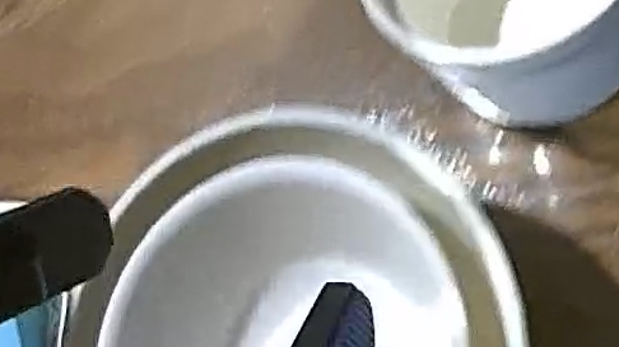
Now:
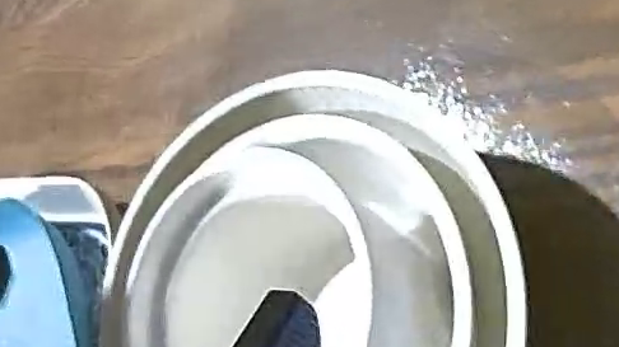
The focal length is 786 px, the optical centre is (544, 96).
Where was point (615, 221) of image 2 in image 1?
[604, 273]
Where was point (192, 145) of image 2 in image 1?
[161, 180]
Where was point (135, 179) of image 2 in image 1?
hidden
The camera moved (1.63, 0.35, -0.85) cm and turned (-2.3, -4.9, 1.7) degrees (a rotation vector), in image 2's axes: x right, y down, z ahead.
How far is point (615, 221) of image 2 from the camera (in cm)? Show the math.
Match in image 1: (604, 273)
Lens distortion: small
With the camera's turn undone = (604, 273) rotated by (2.3, 4.9, -1.7) degrees = (676, 239)
Disparity in x = 676 − 615 = 61 px
Pixels from centre = 676 − 544 = 132 px
Depth = (focal length × move right − pixels from centre × move ahead) / disparity = (786 × 1.63 − 132 × (-0.85)) / 61 = (1281.18 − (-112.2)) / 61 = 1393.38 / 61 = 22.8 cm
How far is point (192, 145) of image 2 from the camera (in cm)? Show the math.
Match in image 1: (161, 180)
Lens distortion: too large to triangulate
Estimated depth ≈ 22.2 cm
